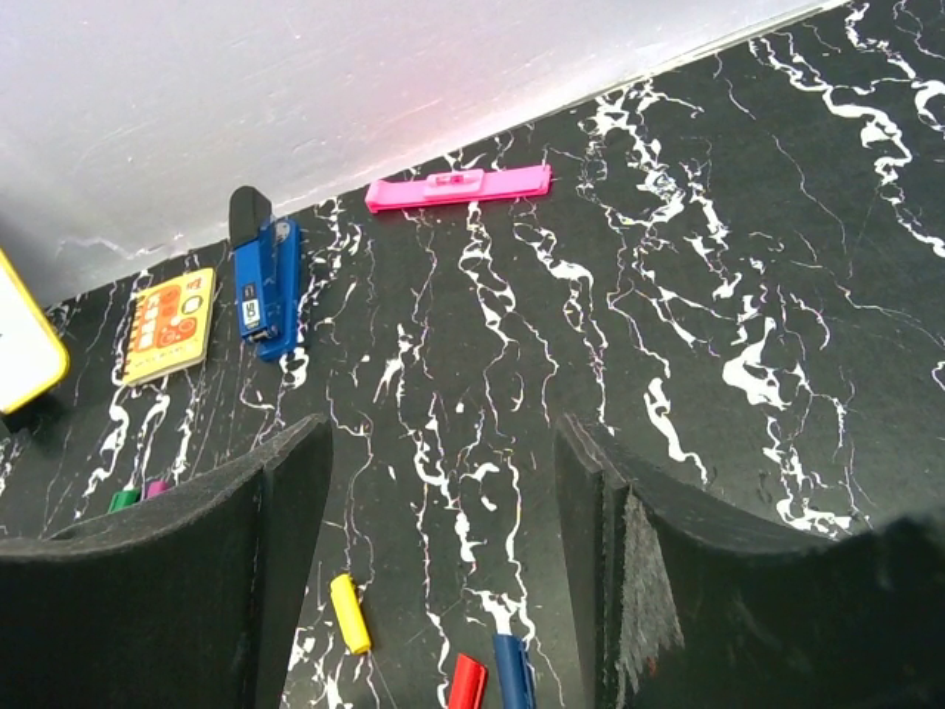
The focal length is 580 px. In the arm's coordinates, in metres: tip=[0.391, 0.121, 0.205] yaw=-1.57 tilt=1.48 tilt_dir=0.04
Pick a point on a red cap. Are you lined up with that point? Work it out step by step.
Red cap: at (474, 675)
Where the gripper would land if lowered straight down: (585, 584)
Offset right in the image ≈ -0.058 m
Offset up in the image ≈ -0.039 m
Image right, in the arm's axes = (cos(yaw), sin(yaw)) = (cos(-1.57), sin(-1.57)) = (0.001, -1.000)
Image up, in the arm's axes = (-sin(yaw), cos(yaw)) = (1.000, 0.001)
Move = offset right * image right + offset up * image up = -0.058 * (0.001, -1.000) + (-0.039) * (1.000, 0.001) = (-0.039, 0.058) m
New position = tip + move = (0.391, 0.121) + (-0.039, 0.058) = (0.352, 0.179) m
Distance to move = sqrt((-0.039)^2 + 0.058^2) = 0.070 m
Lined up (within 0.02 m)? 0.070 >= 0.02, so no
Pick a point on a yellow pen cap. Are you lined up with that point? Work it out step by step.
Yellow pen cap: at (356, 635)
Where the gripper would land if lowered straight down: (585, 584)
Offset right in the image ≈ -0.125 m
Offset up in the image ≈ -0.018 m
Image right, in the arm's axes = (cos(yaw), sin(yaw)) = (cos(-1.57), sin(-1.57)) = (0.001, -1.000)
Image up, in the arm's axes = (-sin(yaw), cos(yaw)) = (1.000, 0.001)
Move = offset right * image right + offset up * image up = -0.125 * (0.001, -1.000) + (-0.018) * (1.000, 0.001) = (-0.018, 0.125) m
New position = tip + move = (0.391, 0.121) + (-0.018, 0.125) = (0.373, 0.246) m
Distance to move = sqrt((-0.018)^2 + 0.125^2) = 0.126 m
Lined up (within 0.02 m)? 0.126 >= 0.02, so no
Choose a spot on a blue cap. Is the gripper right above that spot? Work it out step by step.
Blue cap: at (517, 680)
Where the gripper would land if lowered straight down: (585, 584)
Offset right in the image ≈ -0.037 m
Offset up in the image ≈ -0.042 m
Image right, in the arm's axes = (cos(yaw), sin(yaw)) = (cos(-1.57), sin(-1.57)) = (0.001, -1.000)
Image up, in the arm's axes = (-sin(yaw), cos(yaw)) = (1.000, 0.001)
Move = offset right * image right + offset up * image up = -0.037 * (0.001, -1.000) + (-0.042) * (1.000, 0.001) = (-0.042, 0.037) m
New position = tip + move = (0.391, 0.121) + (-0.042, 0.037) = (0.349, 0.158) m
Distance to move = sqrt((-0.042)^2 + 0.037^2) = 0.056 m
Lined up (within 0.02 m)? 0.056 >= 0.02, so no
